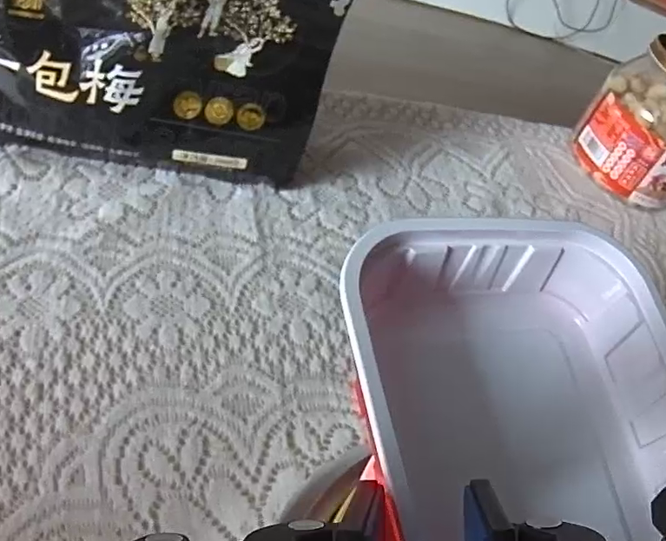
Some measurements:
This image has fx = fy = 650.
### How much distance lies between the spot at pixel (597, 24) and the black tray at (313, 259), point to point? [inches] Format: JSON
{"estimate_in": null}

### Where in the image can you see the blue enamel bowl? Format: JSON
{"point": null}

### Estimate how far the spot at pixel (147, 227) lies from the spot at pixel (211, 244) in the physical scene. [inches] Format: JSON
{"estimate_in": 1.7}

